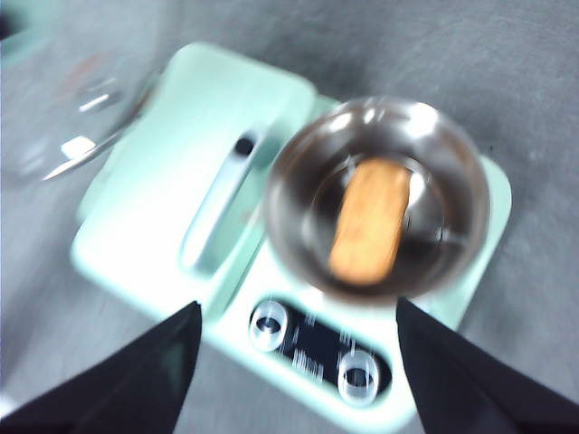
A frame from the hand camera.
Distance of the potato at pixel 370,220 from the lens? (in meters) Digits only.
0.278
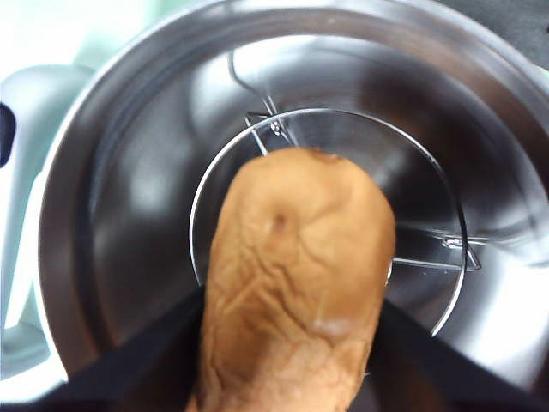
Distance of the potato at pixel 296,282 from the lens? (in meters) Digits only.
0.080
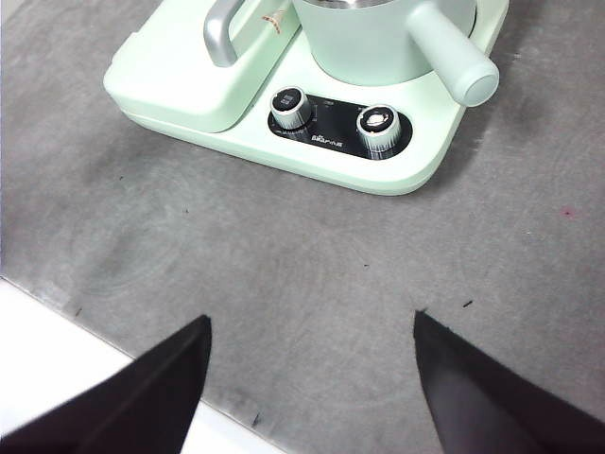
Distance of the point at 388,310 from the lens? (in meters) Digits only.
0.339
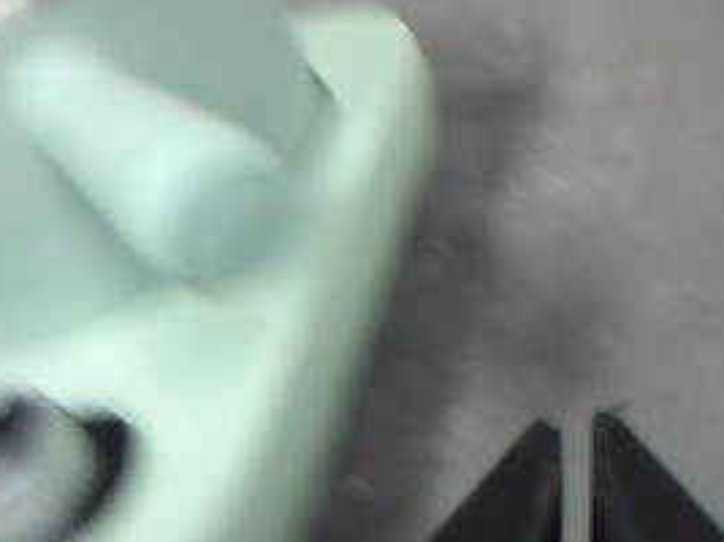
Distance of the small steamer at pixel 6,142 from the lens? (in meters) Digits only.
0.297
